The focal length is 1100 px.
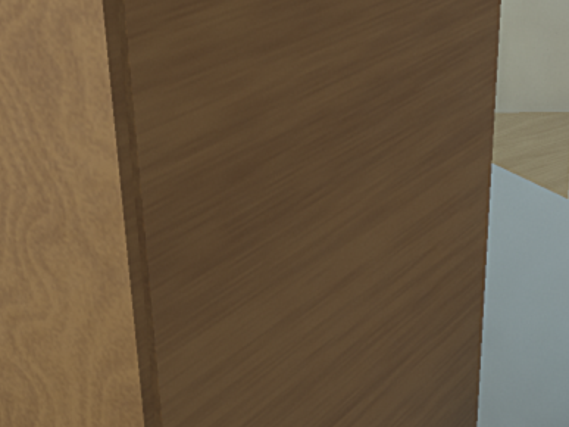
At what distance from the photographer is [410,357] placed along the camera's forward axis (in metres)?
0.571

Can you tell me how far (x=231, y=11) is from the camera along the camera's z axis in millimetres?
386

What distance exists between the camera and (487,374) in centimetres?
80.3

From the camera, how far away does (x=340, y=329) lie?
50.3 cm
